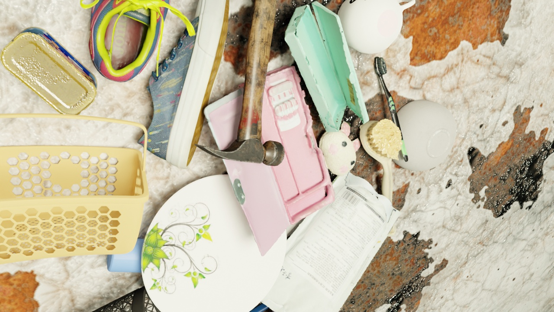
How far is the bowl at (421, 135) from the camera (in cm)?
72.2
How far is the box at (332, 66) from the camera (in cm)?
56.1
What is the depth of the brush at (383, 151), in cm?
72.6
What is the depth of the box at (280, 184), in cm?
58.4
